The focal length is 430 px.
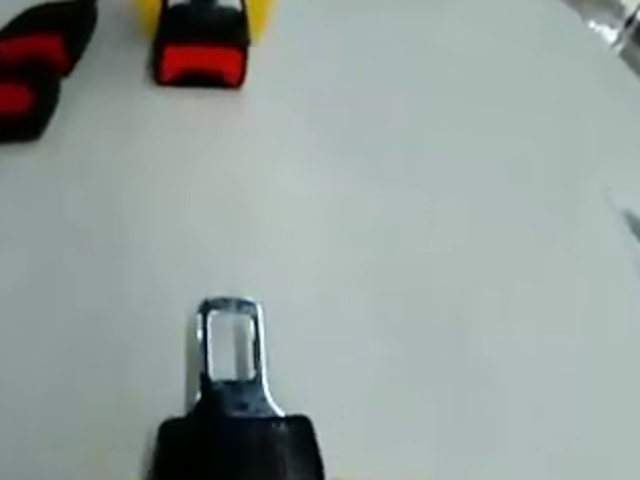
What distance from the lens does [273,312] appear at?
16.3 cm

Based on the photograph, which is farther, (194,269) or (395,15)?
(395,15)

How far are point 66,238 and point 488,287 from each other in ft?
0.65

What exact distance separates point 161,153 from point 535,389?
21.4cm

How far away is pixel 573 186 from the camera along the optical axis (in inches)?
12.08

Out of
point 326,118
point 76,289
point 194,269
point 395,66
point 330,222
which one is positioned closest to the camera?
point 76,289

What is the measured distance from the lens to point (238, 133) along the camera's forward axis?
21.3 centimetres

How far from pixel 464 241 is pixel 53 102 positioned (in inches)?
8.53

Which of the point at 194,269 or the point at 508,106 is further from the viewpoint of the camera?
the point at 508,106

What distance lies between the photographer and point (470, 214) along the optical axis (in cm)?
23.5

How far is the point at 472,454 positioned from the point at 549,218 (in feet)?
0.57

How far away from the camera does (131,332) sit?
0.14 meters

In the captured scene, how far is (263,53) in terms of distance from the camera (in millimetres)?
263

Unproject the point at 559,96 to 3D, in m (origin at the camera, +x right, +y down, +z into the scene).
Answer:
(0.279, -0.167, 0.416)

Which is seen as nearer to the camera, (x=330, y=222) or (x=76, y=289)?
(x=76, y=289)

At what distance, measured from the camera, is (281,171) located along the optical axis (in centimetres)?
20.6

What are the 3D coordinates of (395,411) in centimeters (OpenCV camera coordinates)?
(3.2, 6.5, 15.7)

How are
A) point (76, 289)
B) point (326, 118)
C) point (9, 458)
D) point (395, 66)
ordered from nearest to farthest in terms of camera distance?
point (9, 458)
point (76, 289)
point (326, 118)
point (395, 66)

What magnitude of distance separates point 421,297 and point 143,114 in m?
0.16

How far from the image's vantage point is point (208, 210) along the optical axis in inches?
7.10

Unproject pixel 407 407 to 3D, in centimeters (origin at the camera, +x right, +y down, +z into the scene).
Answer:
(3.7, 6.4, 15.9)

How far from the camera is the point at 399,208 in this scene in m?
0.22

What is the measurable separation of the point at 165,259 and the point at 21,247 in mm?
62
